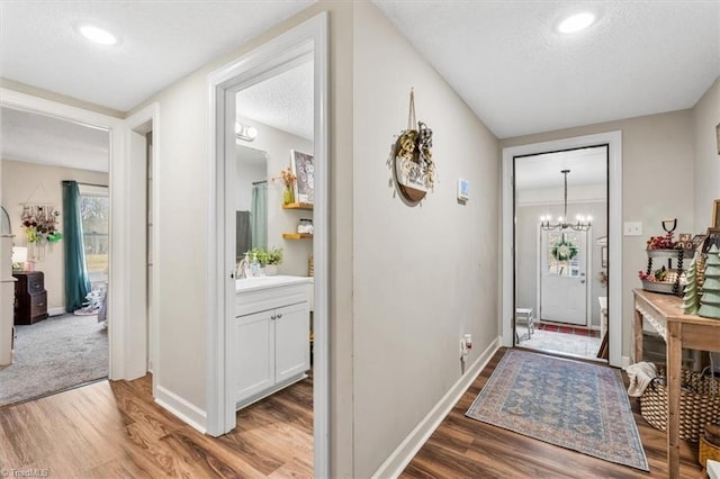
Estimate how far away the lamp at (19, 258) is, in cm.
497.3
